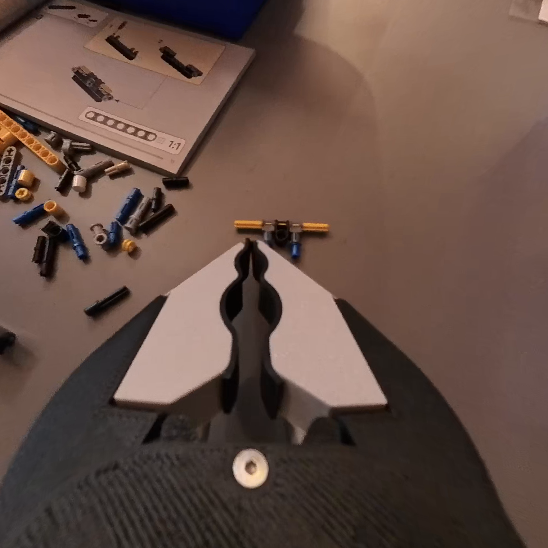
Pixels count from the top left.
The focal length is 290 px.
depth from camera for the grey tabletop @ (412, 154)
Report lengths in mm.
199 millimeters
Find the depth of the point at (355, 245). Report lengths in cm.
17.5 centimeters
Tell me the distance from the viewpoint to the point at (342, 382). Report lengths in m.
0.070 meters
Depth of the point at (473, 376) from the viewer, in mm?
154 millimeters
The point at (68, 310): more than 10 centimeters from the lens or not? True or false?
true
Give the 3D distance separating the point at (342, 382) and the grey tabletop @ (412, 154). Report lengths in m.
0.183 meters
